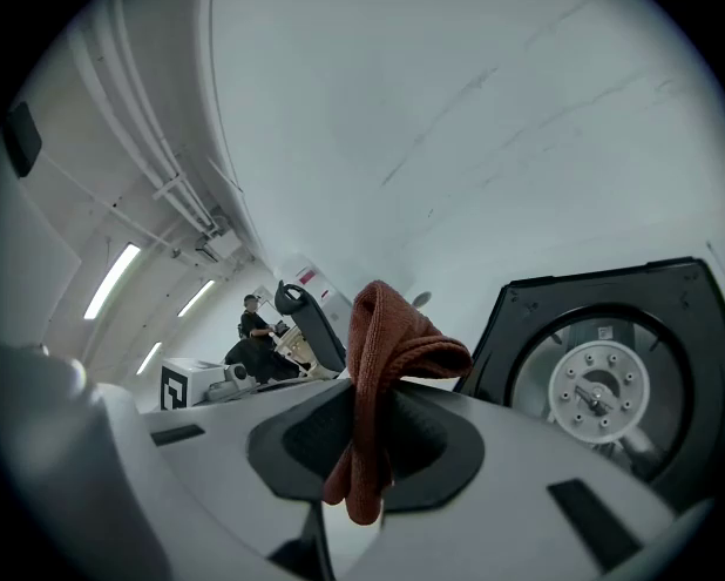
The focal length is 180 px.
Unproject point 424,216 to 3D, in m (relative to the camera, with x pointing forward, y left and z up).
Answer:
(0.417, -0.155, 0.188)

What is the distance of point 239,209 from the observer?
1.983m

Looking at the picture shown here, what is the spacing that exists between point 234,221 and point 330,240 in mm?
3180

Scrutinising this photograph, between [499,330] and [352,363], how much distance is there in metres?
0.153

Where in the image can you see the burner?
[596, 392]

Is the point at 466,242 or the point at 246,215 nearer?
the point at 466,242

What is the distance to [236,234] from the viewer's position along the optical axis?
10.294 ft

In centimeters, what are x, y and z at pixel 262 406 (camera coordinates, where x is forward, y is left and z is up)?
(6.2, 4.3, -4.9)

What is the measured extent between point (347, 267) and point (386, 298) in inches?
35.56

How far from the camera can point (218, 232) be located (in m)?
2.561

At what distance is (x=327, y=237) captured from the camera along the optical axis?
0.886 meters

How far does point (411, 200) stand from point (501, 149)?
234mm

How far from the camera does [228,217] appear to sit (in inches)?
110.13

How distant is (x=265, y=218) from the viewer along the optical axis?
1426 mm

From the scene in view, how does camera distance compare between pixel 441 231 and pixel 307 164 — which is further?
pixel 307 164

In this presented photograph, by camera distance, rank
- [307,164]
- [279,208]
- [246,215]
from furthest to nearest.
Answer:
[246,215] → [279,208] → [307,164]

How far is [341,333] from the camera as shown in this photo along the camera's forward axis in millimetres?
1430

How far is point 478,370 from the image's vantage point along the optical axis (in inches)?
5.43
